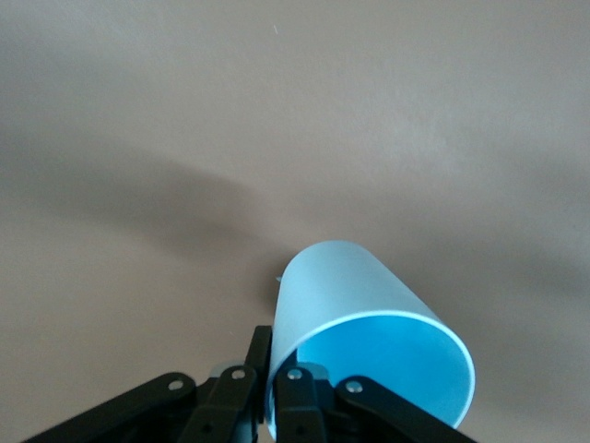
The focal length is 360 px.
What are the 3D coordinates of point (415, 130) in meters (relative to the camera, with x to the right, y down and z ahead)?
(0.108, -0.087, 0.329)

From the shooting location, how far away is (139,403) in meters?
0.101

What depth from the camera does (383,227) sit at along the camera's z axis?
0.355 metres

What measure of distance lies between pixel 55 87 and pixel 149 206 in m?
0.116

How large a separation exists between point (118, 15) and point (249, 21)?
99 millimetres

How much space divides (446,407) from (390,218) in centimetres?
23.4

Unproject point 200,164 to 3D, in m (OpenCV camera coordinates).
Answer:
(-0.086, -0.053, 0.314)

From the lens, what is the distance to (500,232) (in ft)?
1.230

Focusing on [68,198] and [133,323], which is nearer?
[68,198]

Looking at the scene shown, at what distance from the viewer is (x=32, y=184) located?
30.1cm

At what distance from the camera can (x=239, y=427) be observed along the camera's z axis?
0.092 m

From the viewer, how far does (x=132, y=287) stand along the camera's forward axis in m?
0.342

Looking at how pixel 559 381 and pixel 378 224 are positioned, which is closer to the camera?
pixel 378 224

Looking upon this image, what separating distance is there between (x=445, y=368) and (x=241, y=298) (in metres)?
0.247

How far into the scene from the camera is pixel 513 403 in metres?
0.459

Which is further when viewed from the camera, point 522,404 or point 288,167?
point 522,404

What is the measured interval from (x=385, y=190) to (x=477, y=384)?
297 mm

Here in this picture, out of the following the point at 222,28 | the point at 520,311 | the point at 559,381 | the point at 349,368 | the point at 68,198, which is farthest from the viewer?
the point at 559,381

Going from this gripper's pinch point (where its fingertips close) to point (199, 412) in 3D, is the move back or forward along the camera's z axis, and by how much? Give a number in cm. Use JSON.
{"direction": "back", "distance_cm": 7.3}

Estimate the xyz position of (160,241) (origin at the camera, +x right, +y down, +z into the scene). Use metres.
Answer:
(-0.127, 0.015, 0.331)

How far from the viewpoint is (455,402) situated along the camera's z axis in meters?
0.133

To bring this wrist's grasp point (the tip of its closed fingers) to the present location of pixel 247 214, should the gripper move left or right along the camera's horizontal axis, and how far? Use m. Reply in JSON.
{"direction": "left", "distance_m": 0.037}

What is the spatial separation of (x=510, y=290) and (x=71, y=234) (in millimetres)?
455

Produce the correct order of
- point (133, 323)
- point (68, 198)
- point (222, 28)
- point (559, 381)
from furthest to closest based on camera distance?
point (559, 381) → point (133, 323) → point (68, 198) → point (222, 28)

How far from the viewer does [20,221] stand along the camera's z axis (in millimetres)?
309

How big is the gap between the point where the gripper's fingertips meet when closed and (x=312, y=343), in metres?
0.028

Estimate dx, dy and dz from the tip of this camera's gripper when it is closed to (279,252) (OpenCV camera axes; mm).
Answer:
(-7, -36, 186)
